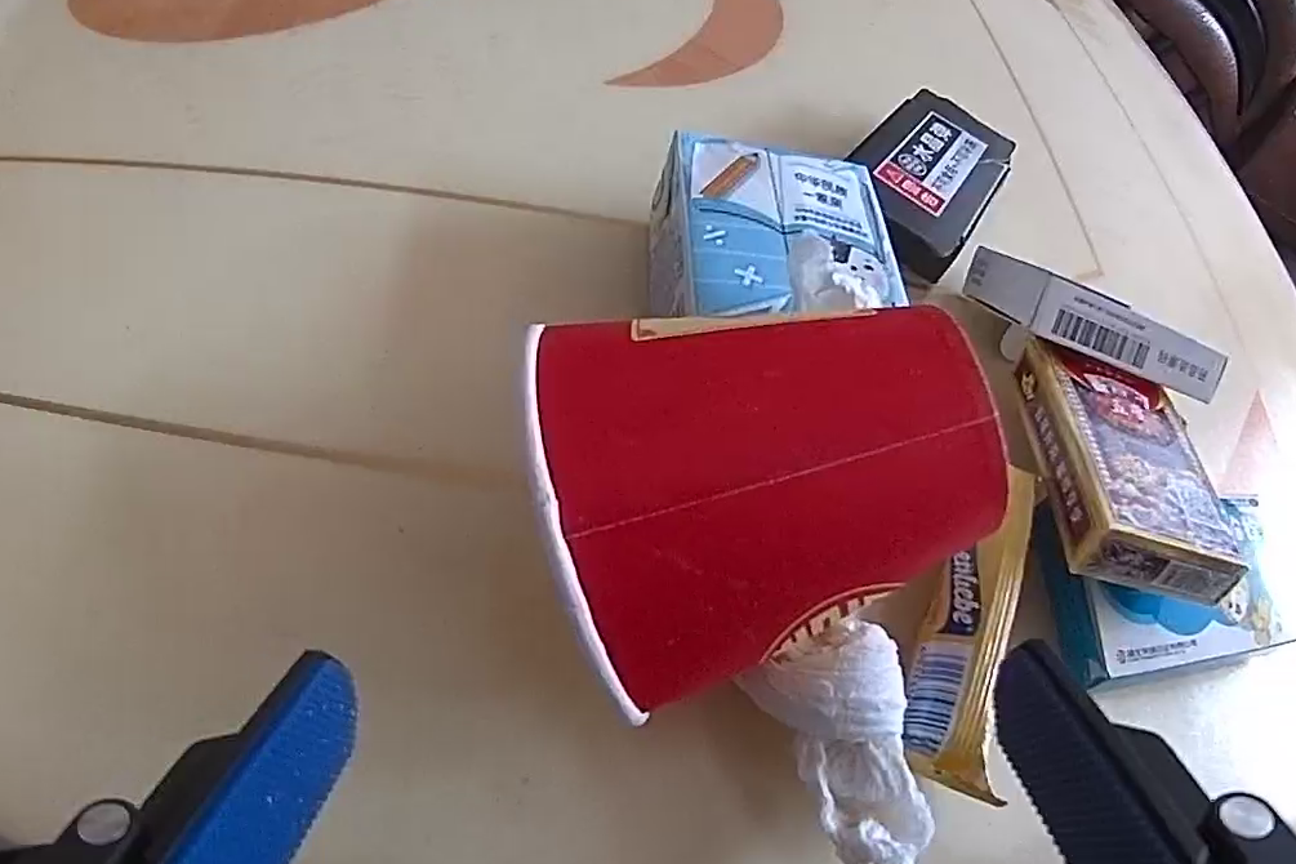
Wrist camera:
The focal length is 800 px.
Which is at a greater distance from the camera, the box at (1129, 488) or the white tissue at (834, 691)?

The box.

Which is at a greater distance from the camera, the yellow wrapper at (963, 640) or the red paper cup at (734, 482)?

The yellow wrapper.

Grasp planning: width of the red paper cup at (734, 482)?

86mm.

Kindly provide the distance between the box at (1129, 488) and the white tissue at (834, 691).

107mm.

